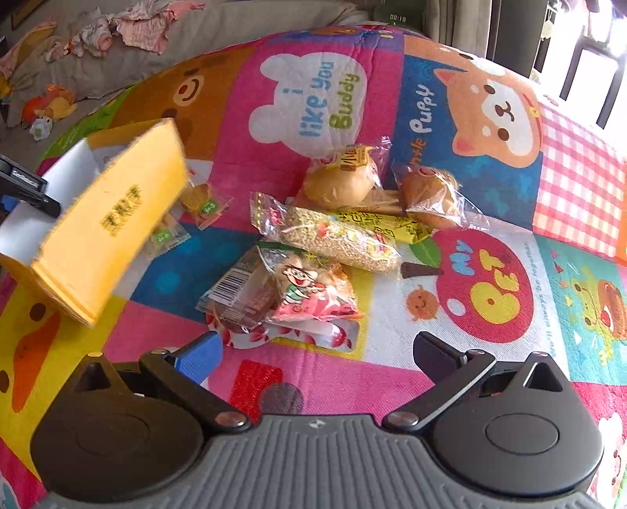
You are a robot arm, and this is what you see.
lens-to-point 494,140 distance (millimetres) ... 282
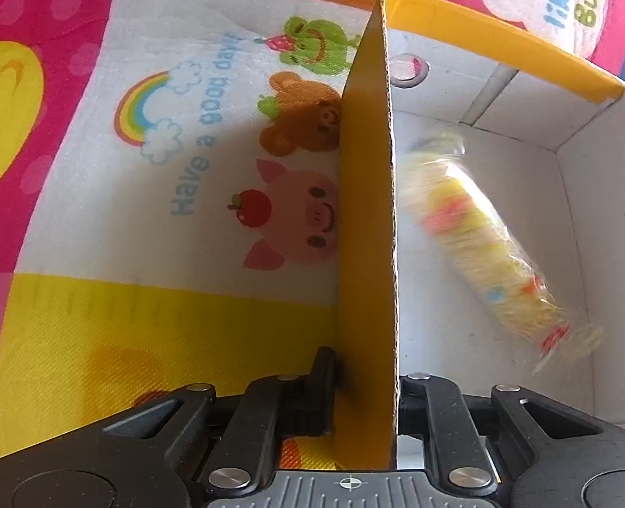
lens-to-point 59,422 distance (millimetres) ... 135
